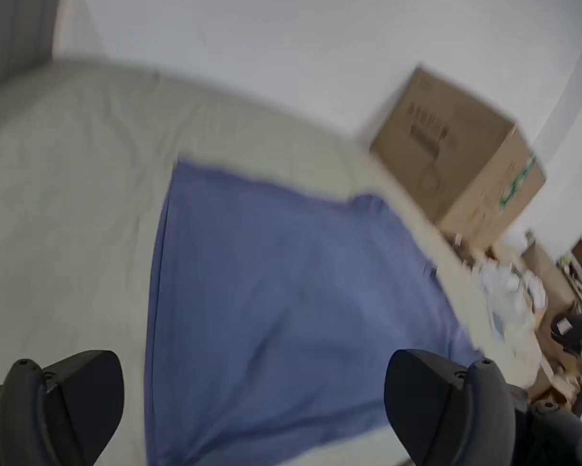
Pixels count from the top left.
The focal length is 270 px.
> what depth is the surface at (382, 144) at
About 126.0 cm
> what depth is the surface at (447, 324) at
About 53.8 cm
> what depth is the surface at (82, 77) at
About 55.0 cm
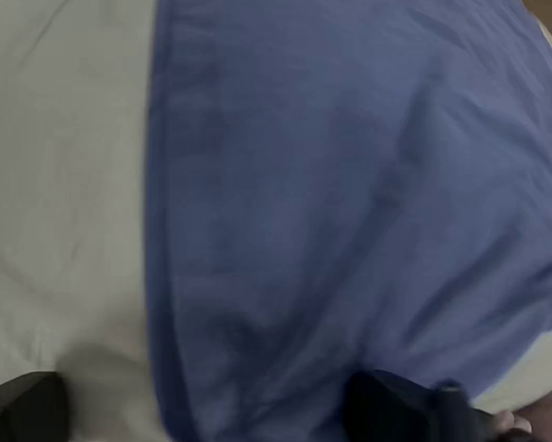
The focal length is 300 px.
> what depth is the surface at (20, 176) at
About 9.4 cm
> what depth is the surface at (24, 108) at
About 9.8 cm
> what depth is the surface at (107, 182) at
About 10.3 cm
